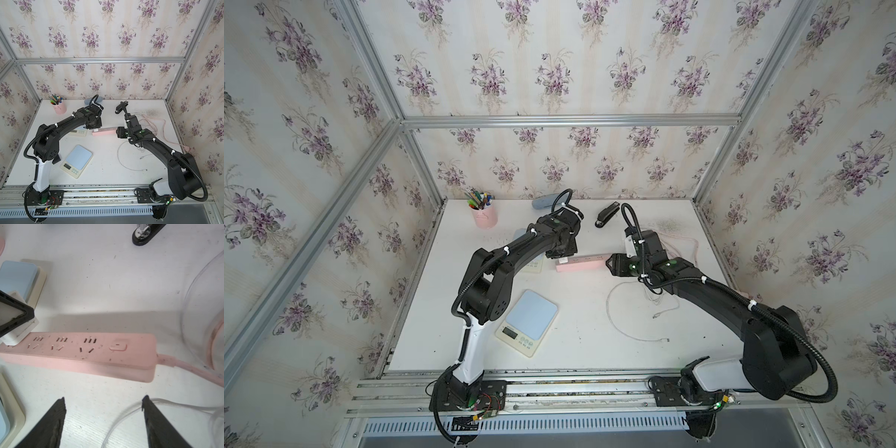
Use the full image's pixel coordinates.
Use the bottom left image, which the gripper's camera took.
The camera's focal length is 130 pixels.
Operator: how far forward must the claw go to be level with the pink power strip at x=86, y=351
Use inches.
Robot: 2.3
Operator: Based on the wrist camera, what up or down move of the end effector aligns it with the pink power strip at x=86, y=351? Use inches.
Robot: 0.3 up
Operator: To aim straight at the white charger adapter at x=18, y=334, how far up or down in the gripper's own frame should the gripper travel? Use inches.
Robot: 0.3 up
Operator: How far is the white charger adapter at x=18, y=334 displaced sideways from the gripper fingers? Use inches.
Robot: 4.9 to the left
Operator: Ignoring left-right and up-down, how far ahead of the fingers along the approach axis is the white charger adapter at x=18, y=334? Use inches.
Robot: 4.0
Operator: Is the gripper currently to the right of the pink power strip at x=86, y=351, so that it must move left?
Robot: Yes.
